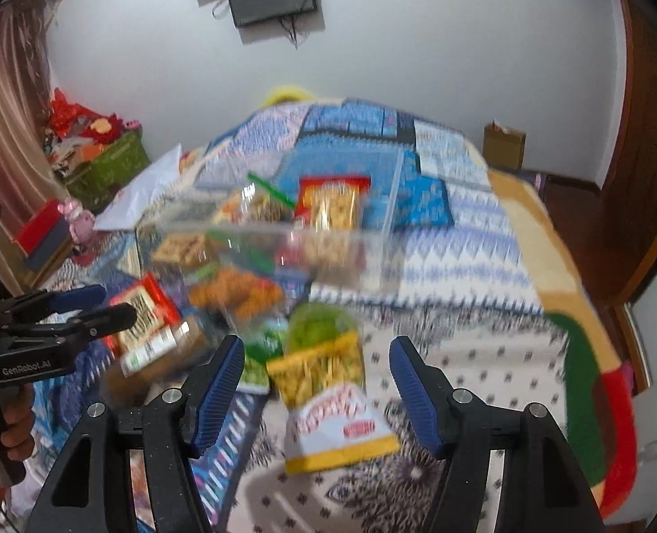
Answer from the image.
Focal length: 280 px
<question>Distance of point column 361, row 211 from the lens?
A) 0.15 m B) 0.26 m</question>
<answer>B</answer>
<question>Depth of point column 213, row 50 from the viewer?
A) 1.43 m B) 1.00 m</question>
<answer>B</answer>
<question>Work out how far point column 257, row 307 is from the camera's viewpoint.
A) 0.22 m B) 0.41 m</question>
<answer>A</answer>
